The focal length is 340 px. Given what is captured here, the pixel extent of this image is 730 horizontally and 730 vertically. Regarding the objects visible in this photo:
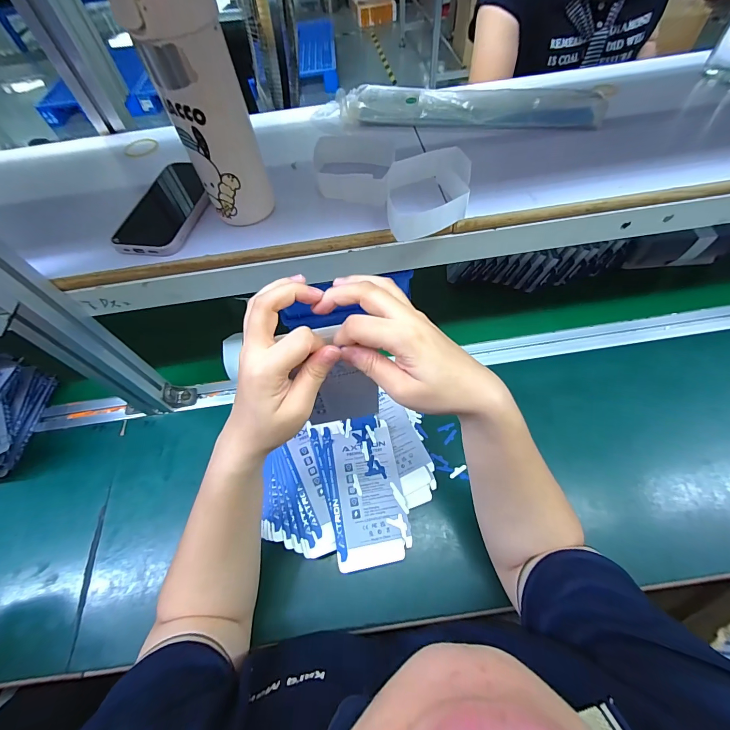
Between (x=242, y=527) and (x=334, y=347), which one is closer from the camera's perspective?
(x=334, y=347)

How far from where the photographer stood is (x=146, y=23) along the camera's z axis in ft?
0.742

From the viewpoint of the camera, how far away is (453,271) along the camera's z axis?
1.977 ft

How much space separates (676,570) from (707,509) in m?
0.082

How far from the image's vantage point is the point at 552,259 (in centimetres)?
53.0

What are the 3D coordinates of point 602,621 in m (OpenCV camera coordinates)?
(0.152, 0.164, 0.221)

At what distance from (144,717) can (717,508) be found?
1.867ft

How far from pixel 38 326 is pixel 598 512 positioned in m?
0.638

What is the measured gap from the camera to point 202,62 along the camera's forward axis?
0.836ft

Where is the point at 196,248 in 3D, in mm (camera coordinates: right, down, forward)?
(-172, -119, 352)

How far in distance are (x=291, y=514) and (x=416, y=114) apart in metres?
0.530

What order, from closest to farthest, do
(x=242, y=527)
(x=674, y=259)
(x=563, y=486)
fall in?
1. (x=242, y=527)
2. (x=563, y=486)
3. (x=674, y=259)

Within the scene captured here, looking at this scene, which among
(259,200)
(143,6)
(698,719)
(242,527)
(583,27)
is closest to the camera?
(698,719)

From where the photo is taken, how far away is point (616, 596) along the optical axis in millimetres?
232

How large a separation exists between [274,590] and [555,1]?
3.667ft

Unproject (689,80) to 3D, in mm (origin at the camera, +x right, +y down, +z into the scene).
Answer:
(452, -396, 479)

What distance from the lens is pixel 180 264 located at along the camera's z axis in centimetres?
34.8

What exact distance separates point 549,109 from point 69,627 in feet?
2.774

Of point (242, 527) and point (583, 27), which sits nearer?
point (242, 527)

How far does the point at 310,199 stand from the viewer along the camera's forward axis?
0.401m

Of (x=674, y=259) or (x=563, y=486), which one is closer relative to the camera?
(x=563, y=486)

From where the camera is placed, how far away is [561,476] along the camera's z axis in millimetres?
435

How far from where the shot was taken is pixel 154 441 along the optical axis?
1.622ft
